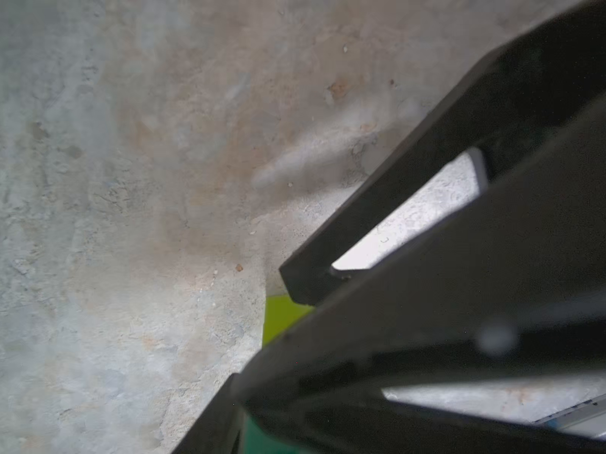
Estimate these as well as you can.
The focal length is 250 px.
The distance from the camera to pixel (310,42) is 9.2 cm.
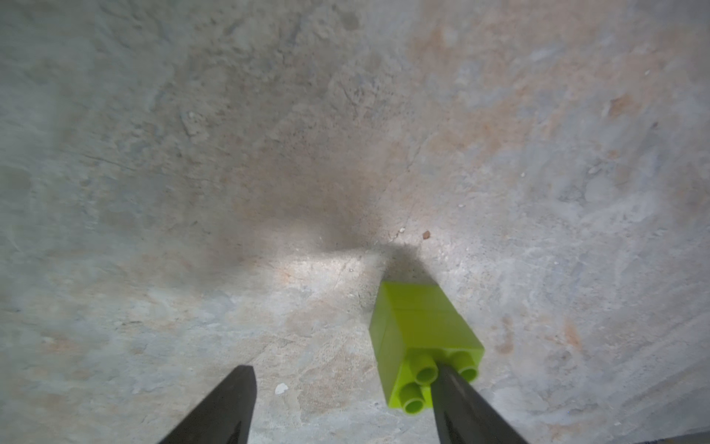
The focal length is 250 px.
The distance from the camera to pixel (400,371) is 8.9 cm.
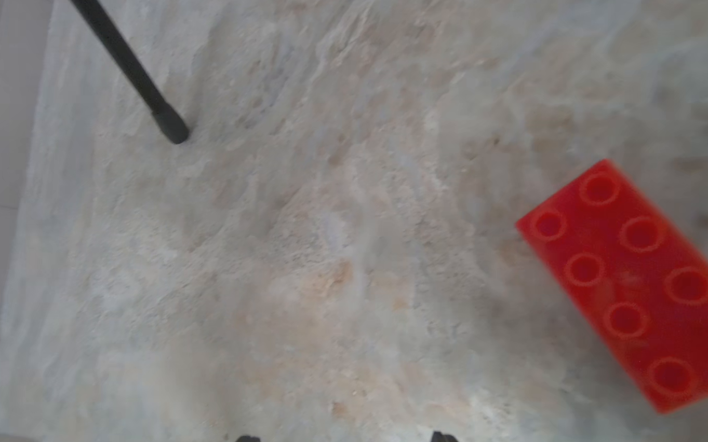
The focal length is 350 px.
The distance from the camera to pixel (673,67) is 12.3 cm.
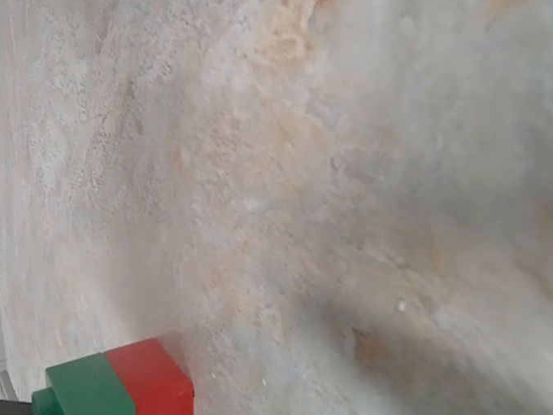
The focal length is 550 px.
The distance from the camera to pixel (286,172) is 11.5 cm.
